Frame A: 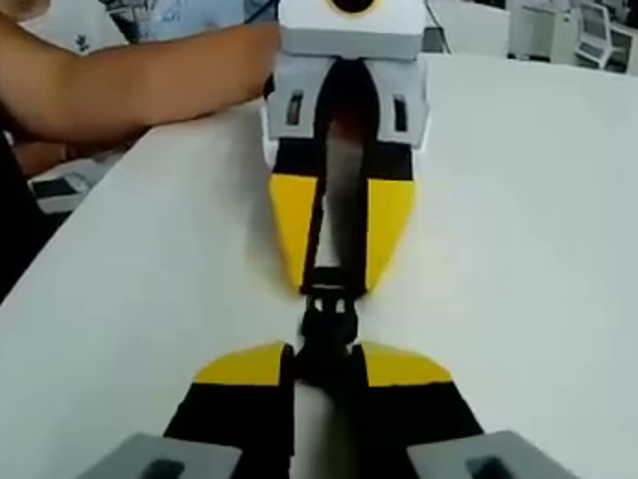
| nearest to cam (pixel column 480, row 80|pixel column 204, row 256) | pixel column 204, row 256 |
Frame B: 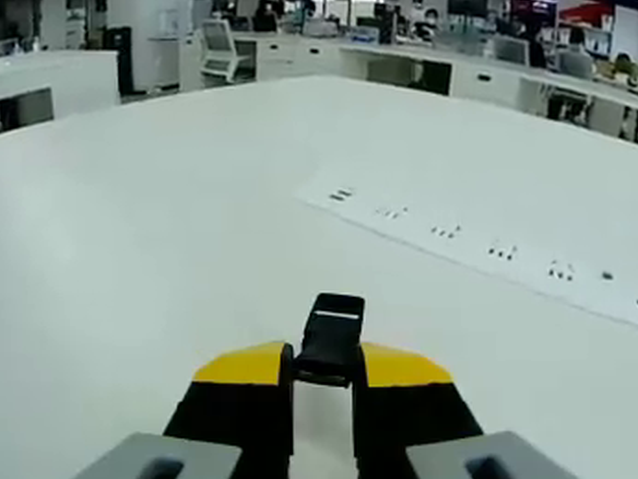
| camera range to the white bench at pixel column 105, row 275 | 204 millimeters |
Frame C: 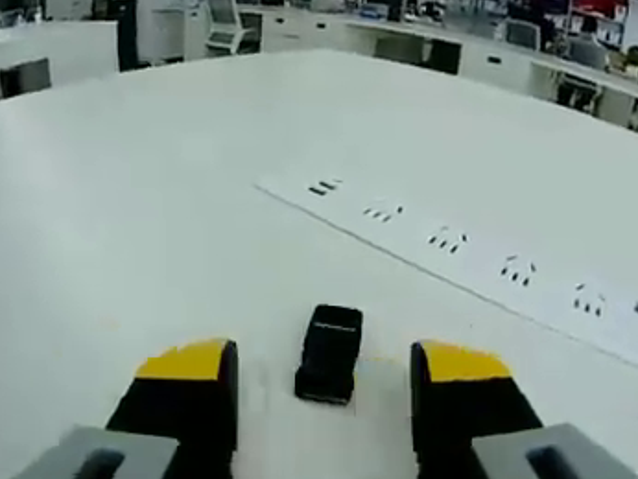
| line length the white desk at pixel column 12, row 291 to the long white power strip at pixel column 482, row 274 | 240 millimeters |
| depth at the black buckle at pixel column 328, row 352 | 134 millimeters |
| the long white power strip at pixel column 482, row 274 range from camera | 195 millimeters |
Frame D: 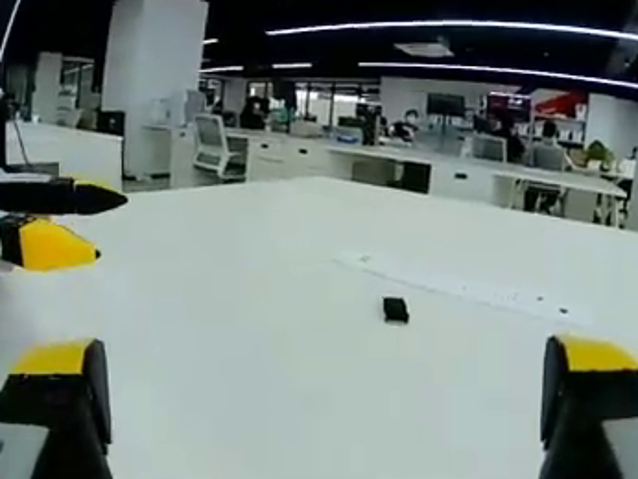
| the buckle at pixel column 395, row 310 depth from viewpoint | 340 millimeters |
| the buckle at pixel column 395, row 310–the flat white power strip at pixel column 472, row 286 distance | 131 millimeters |
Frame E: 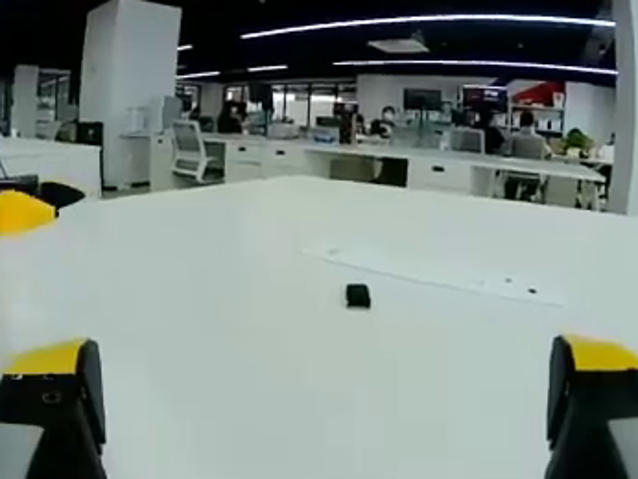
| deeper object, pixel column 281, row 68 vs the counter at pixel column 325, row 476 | pixel column 281, row 68 |
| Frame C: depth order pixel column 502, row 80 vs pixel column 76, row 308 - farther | pixel column 502, row 80 |
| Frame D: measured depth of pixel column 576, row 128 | 4170 millimeters |
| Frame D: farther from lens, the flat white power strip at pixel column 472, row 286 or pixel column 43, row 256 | the flat white power strip at pixel column 472, row 286 |
